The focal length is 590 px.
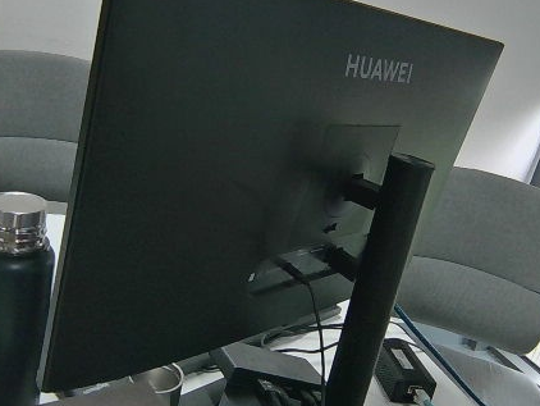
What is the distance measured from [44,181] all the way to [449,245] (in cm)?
115.2

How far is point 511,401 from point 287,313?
3.202 feet

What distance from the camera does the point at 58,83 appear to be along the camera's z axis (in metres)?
1.702

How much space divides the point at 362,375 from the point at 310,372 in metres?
0.154

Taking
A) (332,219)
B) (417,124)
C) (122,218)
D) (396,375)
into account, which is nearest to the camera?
(122,218)

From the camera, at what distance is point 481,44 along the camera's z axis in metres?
0.656

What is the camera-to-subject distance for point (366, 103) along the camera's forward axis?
0.523 meters

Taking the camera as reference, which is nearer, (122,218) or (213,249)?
(122,218)

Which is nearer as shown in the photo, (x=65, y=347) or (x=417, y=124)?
(x=65, y=347)

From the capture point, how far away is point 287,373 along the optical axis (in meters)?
0.659

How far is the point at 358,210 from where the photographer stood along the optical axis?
1.946 ft

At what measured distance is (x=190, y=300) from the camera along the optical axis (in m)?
0.479

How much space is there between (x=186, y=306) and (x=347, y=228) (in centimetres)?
19.6

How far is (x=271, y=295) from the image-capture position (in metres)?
0.558

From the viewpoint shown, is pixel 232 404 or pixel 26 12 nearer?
pixel 232 404

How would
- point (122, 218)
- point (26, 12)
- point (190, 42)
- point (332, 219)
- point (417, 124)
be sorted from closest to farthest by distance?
point (190, 42) < point (122, 218) < point (332, 219) < point (417, 124) < point (26, 12)

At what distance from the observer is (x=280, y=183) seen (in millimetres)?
488

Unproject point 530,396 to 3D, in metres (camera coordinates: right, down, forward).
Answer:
(0.608, 0.452, 1.375)

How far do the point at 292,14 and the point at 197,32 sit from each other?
0.084 m

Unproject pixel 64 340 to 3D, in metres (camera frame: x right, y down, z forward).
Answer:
(-0.144, 0.096, 0.413)

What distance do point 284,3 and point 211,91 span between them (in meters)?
0.081

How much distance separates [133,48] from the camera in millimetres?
345

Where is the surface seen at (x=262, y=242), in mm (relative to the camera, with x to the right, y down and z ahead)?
(-6, 34, 509)
